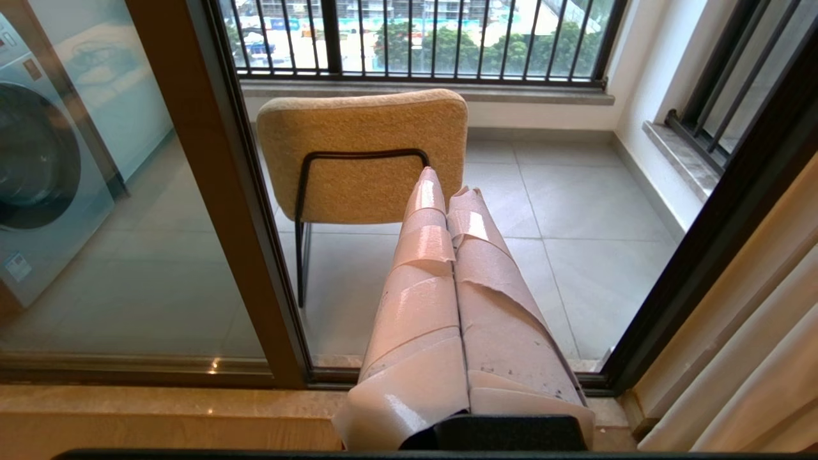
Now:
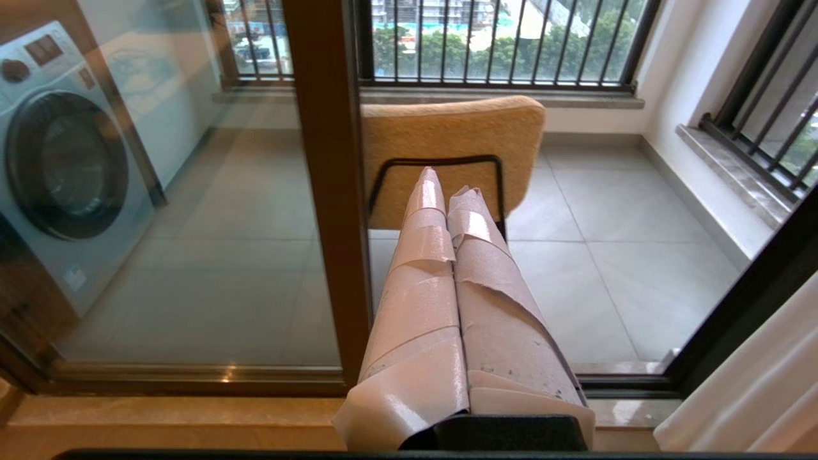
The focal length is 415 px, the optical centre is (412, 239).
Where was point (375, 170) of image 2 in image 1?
[298, 163]
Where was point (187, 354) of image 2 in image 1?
[116, 343]
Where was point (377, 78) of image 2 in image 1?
[345, 72]
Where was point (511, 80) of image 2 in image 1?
[479, 75]
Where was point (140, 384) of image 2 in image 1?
[72, 373]
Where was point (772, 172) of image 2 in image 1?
hidden
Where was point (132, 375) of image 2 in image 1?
[64, 364]
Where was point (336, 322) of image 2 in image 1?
[249, 314]
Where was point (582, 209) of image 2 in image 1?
[543, 205]
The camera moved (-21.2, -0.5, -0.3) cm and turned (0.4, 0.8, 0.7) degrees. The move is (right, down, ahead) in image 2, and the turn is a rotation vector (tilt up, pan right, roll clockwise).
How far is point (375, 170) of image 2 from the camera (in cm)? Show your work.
In image 1: (298, 163)
Lens distortion: small
Corrected for the turn = (298, 163) rotated by (-0.4, -0.8, -0.7) degrees = (291, 167)
Parallax in x = 291 - 375 = -84 px
Pixels from centre = 291 - 412 = -121 px
Depth = (focal length * move right - pixels from centre * move ahead) / parallax = (415 * (-21.2) - (-121) * (-0.3)) / (-84) = (-8798 - 36.3) / (-84) = -8834.3 / (-84) = 105.2 cm
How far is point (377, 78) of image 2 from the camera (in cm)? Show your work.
In image 1: (345, 72)
Lens distortion: small
Corrected for the turn = (345, 72) rotated by (-0.4, -0.8, -0.7) degrees = (337, 76)
Parallax in x = 337 - 377 = -40 px
Pixels from centre = 337 - 412 = -75 px
Depth = (focal length * move right - pixels from centre * move ahead) / parallax = (415 * (-21.2) - (-75) * (-0.3)) / (-40) = (-8798 - 22.5) / (-40) = -8820.5 / (-40) = 220.5 cm
